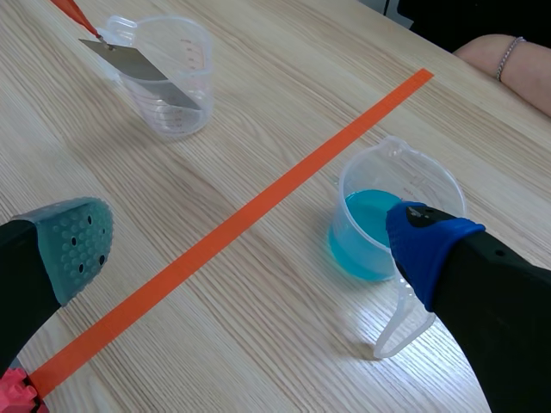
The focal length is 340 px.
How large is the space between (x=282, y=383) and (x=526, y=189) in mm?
325

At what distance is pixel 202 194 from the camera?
0.326 m

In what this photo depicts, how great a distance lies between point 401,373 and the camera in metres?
0.259

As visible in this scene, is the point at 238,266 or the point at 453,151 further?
the point at 453,151

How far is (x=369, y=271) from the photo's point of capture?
0.866 ft

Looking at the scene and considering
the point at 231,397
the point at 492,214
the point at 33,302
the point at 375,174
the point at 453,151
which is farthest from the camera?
the point at 453,151

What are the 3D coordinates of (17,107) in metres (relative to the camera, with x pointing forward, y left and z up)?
(0.363, 0.288, 0.107)

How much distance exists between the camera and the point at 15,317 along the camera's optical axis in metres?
0.078

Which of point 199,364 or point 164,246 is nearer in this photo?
point 199,364

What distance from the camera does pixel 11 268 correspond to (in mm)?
76

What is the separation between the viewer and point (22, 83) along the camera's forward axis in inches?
15.00

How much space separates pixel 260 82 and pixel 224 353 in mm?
309

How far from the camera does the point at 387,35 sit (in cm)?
48.8

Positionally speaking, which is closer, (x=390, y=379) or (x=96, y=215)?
(x=96, y=215)

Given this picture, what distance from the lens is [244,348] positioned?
10.20 inches

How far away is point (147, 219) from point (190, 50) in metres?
0.178

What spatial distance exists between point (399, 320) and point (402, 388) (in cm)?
7.7

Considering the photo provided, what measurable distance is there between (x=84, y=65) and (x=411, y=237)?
1.473ft

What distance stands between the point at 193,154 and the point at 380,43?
32.0 centimetres

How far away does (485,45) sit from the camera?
1.472ft

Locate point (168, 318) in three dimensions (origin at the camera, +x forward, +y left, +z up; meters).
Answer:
(0.265, 0.089, -0.090)

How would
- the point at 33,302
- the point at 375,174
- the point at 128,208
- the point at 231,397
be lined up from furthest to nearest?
the point at 128,208 > the point at 375,174 > the point at 231,397 > the point at 33,302

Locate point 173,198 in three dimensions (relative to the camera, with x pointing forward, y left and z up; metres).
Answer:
(0.321, 0.103, 0.006)
